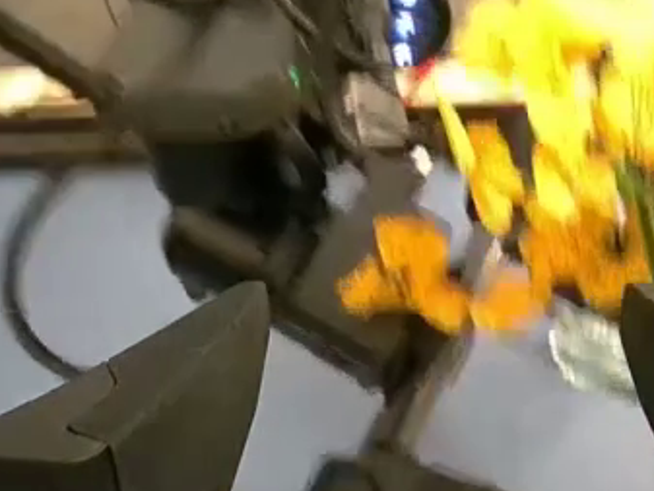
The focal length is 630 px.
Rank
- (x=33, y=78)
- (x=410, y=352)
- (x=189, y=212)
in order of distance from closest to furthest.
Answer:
1. (x=410, y=352)
2. (x=189, y=212)
3. (x=33, y=78)

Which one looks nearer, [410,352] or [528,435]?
[410,352]

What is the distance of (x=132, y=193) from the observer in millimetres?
582

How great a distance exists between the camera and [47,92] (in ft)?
2.250

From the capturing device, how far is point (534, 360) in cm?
43.3

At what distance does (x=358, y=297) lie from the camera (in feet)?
0.580

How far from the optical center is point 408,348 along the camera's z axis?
0.736 ft

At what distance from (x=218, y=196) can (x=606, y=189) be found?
0.138m

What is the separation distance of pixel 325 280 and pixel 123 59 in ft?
0.324

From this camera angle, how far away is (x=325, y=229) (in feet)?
0.780

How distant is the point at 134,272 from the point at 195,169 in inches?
12.40

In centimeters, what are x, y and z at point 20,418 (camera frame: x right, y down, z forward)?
(-3.0, 1.7, 6.7)

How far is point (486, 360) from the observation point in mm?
436

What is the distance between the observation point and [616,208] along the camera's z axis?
0.133 meters

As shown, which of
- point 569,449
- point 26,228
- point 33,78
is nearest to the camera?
point 569,449

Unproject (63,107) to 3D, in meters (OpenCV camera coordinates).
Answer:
(-0.261, -0.139, 0.656)

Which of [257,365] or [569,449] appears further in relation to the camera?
[569,449]

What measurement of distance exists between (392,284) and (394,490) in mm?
76

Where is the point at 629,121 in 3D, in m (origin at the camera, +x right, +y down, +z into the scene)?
(0.061, -0.025, 0.119)

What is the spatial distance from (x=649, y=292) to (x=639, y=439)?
1.146 feet

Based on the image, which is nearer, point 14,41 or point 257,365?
point 257,365

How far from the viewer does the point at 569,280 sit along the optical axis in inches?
5.88

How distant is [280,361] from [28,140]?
354 mm
